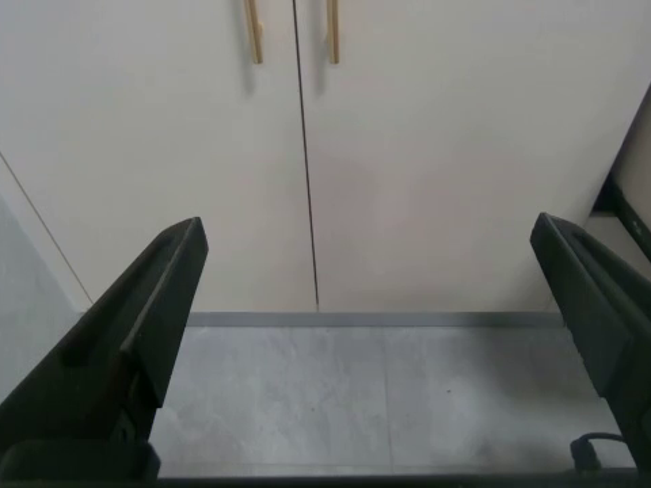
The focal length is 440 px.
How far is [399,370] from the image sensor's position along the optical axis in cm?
80.1

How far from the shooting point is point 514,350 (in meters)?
0.82

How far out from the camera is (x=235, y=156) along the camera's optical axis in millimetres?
570

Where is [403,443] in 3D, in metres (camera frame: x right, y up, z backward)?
(0.126, -0.324, -0.704)

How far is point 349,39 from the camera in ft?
1.53

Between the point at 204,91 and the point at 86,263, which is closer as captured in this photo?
the point at 204,91

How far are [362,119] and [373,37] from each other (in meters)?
0.10

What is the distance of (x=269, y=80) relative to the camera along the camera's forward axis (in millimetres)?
501

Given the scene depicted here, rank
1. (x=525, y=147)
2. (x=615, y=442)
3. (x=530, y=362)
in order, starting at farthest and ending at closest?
(x=530, y=362), (x=615, y=442), (x=525, y=147)

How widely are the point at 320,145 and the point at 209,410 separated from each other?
496 millimetres

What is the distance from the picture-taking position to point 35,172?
1.968 feet

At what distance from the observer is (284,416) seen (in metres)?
0.75

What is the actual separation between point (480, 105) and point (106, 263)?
603 mm

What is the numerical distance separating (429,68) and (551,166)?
217 millimetres

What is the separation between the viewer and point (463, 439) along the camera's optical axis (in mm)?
705

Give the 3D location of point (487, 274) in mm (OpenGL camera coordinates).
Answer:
(262, -49, -705)

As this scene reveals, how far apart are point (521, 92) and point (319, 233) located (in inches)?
12.74

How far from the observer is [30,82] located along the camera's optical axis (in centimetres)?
51.4

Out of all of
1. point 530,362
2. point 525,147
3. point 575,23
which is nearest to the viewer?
point 575,23

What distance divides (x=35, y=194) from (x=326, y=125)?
0.42m

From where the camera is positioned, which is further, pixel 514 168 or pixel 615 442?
pixel 615 442

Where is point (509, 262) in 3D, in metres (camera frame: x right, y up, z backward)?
(0.289, -0.029, -0.684)

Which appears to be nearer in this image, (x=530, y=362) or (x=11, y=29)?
(x=11, y=29)
